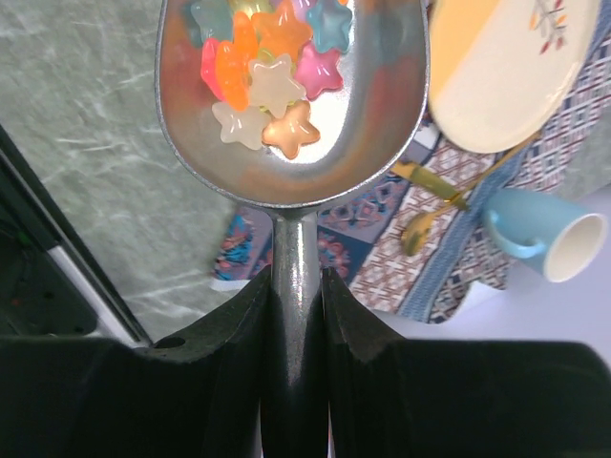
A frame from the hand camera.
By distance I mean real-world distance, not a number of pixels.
d(point <266, 194>, point <267, 98>): 36 millimetres
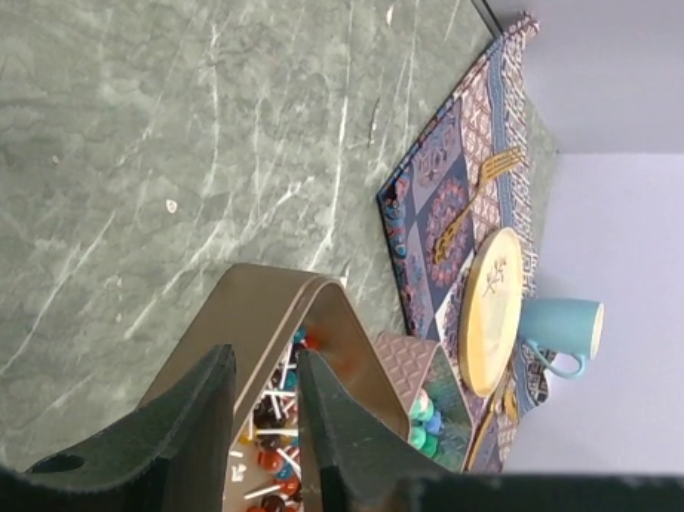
d(point <82, 92>, point <675, 349>): 906 millimetres
